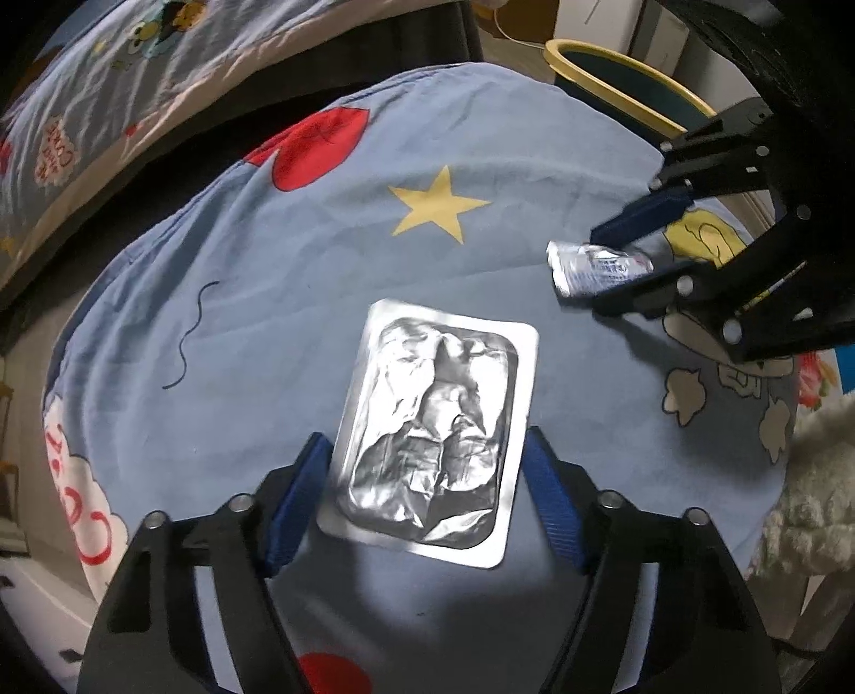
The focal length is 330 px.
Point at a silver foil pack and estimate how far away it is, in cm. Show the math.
Location: (432, 432)
Opposite edges: (343, 415), (521, 449)
Size in the image = sqrt((521 - 343)^2 + (449 - 415)^2) = 181 px
Actual size: about 6.8 cm
Distance from the camera = focal length * actual size / size in the image = 330 * 6.8 / 181 = 12.4 cm
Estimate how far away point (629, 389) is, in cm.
12.5
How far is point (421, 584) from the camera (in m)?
0.098
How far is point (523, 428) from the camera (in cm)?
11.6
